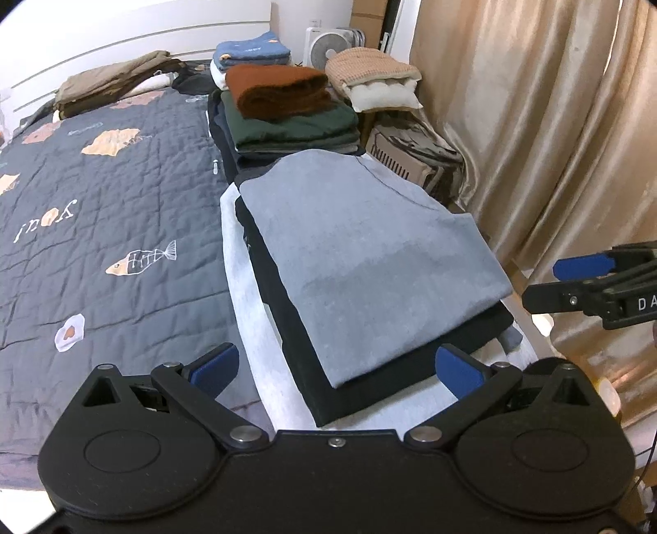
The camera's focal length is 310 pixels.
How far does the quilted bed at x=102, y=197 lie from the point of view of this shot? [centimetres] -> Its depth is about 55.7 centimetres.
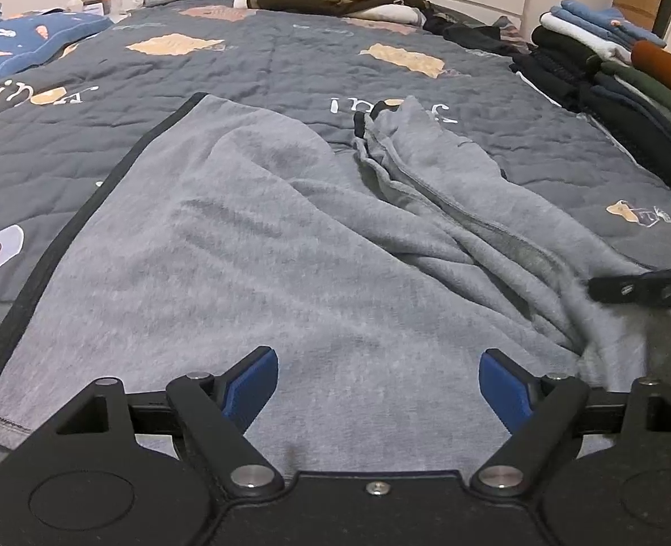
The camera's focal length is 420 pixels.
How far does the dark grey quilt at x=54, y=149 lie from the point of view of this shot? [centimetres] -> Its depth is about 39.1 centimetres.
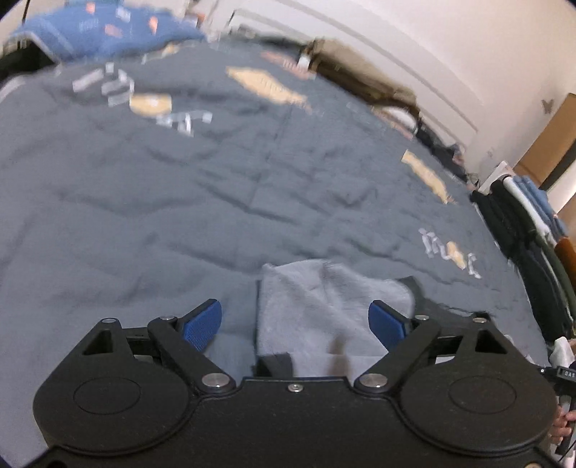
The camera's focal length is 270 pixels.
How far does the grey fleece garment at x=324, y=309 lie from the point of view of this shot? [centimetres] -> Its depth is about 18.9 centimetres.
